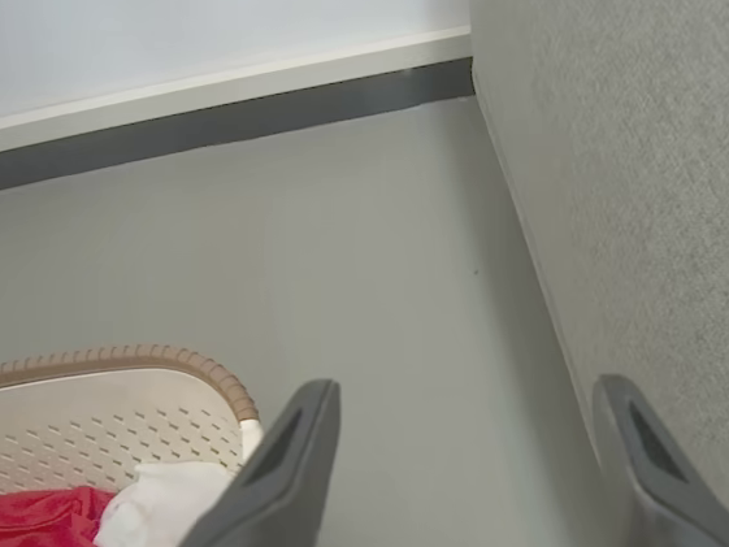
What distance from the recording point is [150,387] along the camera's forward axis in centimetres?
38.4

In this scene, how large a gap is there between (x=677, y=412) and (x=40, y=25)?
58.7 cm

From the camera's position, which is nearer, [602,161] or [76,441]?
[602,161]

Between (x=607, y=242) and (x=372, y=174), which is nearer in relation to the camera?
(x=607, y=242)

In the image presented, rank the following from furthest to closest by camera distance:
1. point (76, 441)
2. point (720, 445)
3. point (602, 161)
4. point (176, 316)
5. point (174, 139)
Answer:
point (174, 139) → point (176, 316) → point (76, 441) → point (602, 161) → point (720, 445)

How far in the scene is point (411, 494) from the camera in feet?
1.409

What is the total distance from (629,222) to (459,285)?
0.295m

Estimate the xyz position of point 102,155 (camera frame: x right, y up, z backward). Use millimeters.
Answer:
(-246, 109, -698)

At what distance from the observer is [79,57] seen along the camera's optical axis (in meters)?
0.625

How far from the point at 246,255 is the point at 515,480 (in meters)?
0.313

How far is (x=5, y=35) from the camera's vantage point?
605 millimetres

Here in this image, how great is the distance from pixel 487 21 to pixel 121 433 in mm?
346

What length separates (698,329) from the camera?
0.622 ft

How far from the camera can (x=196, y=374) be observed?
36.8 centimetres

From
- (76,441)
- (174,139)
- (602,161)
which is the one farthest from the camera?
(174,139)

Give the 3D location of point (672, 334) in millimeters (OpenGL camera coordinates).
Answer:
(105, -19, -205)

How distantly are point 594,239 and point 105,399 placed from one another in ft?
0.945

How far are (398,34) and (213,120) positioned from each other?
0.194 m

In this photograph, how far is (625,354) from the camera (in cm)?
24.6

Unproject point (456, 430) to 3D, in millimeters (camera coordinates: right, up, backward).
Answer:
(66, -113, -450)

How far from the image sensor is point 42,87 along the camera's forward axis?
2.110 ft

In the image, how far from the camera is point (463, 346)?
492 millimetres

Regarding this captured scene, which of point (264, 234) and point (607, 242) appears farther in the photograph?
point (264, 234)
